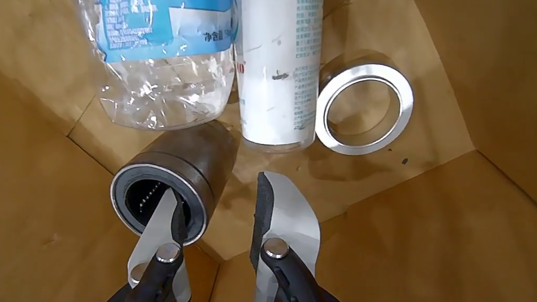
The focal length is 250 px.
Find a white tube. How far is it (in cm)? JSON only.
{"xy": [279, 36], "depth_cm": 9.9}
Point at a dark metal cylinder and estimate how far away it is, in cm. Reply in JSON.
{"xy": [193, 159], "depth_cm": 12.7}
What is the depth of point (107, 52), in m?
0.095
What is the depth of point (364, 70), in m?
0.122
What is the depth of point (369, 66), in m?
0.121
